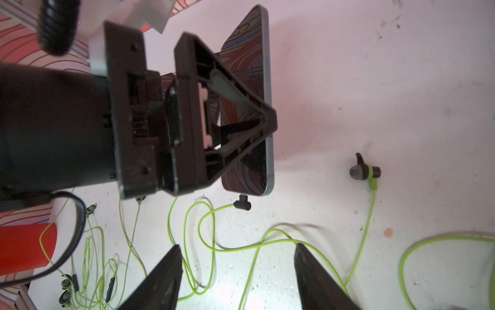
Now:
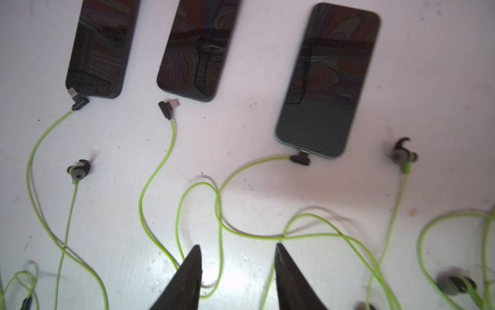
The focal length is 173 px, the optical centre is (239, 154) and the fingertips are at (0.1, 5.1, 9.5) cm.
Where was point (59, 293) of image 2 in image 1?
[126, 276]
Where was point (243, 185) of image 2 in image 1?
[230, 204]
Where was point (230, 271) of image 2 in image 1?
[220, 276]
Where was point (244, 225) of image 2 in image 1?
[230, 238]
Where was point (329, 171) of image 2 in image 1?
[295, 190]
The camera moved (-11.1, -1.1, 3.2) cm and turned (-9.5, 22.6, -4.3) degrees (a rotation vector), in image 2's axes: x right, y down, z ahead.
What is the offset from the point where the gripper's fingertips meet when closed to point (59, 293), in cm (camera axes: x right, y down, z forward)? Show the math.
Same point in image 1: (126, 276)
Lens distortion: small
Corrected for the turn = (126, 276) rotated by (9.5, -22.6, 4.3) degrees = (-1, 266)
Parallax in x = -1 - 59 = -60 px
Pixels from centre = -1 - 239 = -240 px
Depth = (focal length · move right - pixels from centre · move ahead) / parallax = (173 · (-11.1) - (-240) · 3.2) / (-60) = (-1920.3 - (-768)) / (-60) = -1152.3 / (-60) = 19.2 cm
Right of the camera ≈ -19.9 cm
Down from the camera ≈ 14.3 cm
From the fingertips = (right, down, depth) - fingertips = (-19.9, 14.3, 19.2) - (0.1, 5.1, 9.5) = (-20.0, 9.2, 9.7) cm
Between the fingers? no
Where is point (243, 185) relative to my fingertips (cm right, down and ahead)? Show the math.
Same point in image 1: (230, 204)
Lens distortion: small
Corrected for the turn = (230, 204) rotated by (9.5, -22.6, 4.3) degrees = (155, 174)
Parallax in x = 155 - 243 = -88 px
Pixels from centre = 155 - 239 = -84 px
Depth = (focal length · move right - pixels from centre · move ahead) / parallax = (173 · (-11.1) - (-84) · 3.2) / (-88) = (-1920.3 - (-268.8)) / (-88) = -1651.5 / (-88) = 18.8 cm
Right of the camera ≈ 0.5 cm
Down from the camera ≈ 3.1 cm
From the fingertips = (right, down, depth) - fingertips = (0.5, 3.1, 18.8) - (0.1, 5.1, 9.5) = (0.4, -2.0, 9.3) cm
Between the fingers? no
